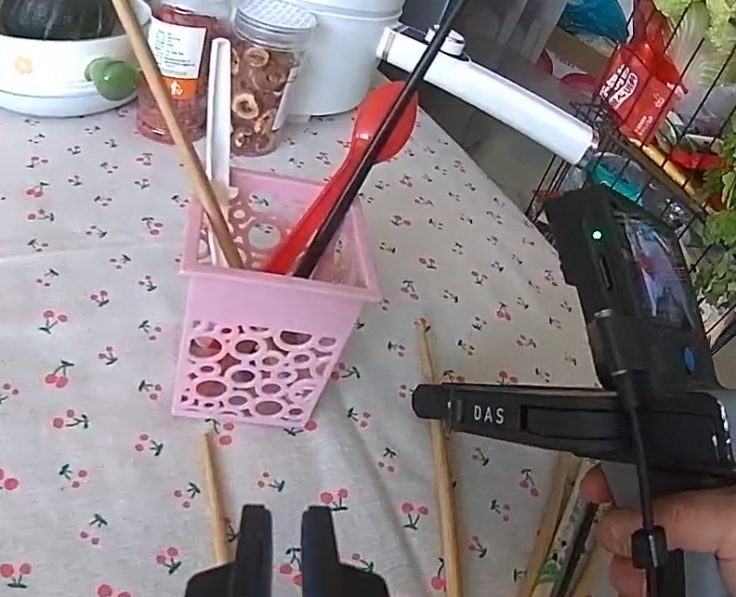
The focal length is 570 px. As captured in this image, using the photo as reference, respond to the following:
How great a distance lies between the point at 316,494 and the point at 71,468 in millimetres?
116

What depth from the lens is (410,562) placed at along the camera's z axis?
250mm

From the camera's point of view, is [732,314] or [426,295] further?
[732,314]

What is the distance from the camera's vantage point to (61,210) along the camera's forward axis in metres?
0.330

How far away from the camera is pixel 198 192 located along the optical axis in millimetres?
223

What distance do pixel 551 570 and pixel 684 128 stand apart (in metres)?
0.456

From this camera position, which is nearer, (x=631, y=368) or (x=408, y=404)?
(x=631, y=368)

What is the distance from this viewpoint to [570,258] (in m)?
0.209

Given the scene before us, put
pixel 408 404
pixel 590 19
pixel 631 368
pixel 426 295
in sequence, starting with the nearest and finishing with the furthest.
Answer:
pixel 631 368 < pixel 408 404 < pixel 426 295 < pixel 590 19

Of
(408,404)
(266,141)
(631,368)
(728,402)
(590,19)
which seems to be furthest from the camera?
(590,19)

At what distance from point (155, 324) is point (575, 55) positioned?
8.672 feet

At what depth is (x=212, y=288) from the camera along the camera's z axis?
206 millimetres

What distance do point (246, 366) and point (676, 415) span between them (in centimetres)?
17.4

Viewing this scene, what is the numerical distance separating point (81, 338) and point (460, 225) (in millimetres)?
319

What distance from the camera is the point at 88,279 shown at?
29.9 centimetres

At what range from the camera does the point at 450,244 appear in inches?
17.85

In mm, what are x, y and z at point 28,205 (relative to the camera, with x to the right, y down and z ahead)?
(-215, -67, 320)

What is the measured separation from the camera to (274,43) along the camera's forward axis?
1.233ft

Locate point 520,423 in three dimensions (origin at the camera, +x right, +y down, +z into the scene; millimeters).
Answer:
(57, 44, 201)

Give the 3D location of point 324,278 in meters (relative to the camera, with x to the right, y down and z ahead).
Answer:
(-0.020, -0.010, 0.269)

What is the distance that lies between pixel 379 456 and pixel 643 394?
0.497 feet

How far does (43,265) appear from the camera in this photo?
0.294 metres

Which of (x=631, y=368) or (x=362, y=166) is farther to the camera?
(x=362, y=166)
